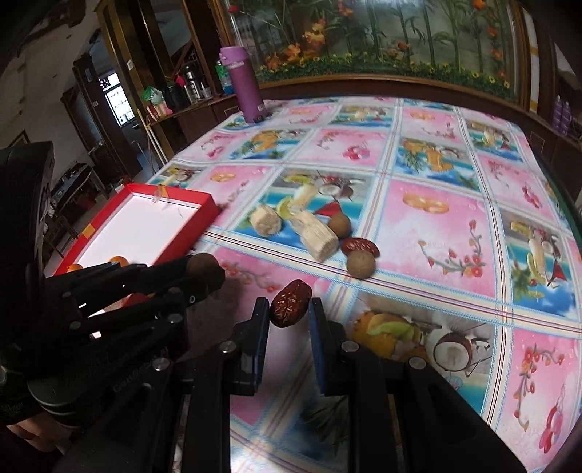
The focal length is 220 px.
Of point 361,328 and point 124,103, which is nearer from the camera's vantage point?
point 361,328

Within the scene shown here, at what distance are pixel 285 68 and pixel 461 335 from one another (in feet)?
4.844

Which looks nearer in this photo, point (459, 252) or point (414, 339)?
point (414, 339)

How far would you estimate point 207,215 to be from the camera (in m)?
0.250

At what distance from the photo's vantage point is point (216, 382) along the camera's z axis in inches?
2.27

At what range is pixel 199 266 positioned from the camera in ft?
0.493

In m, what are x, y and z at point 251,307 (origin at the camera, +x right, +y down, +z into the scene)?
(-0.030, 0.049, 0.173)

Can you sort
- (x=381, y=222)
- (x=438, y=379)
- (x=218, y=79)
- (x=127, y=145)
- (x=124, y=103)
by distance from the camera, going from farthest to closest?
(x=124, y=103) > (x=127, y=145) > (x=218, y=79) > (x=381, y=222) > (x=438, y=379)

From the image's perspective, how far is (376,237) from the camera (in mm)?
191

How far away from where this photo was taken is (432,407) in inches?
1.67

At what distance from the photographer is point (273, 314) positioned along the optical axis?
11.3 centimetres

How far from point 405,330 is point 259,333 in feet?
0.349

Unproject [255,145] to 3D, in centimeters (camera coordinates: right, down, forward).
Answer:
(-6.1, -18.9, 38.9)

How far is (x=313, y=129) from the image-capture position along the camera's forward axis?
38.2 cm

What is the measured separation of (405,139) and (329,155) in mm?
138

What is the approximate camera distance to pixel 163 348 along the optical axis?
0.075 meters

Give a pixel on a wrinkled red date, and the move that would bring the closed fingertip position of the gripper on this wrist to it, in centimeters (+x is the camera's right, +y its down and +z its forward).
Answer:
(291, 303), offset (0.1, -0.7, -1.6)

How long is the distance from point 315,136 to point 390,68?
1015 millimetres
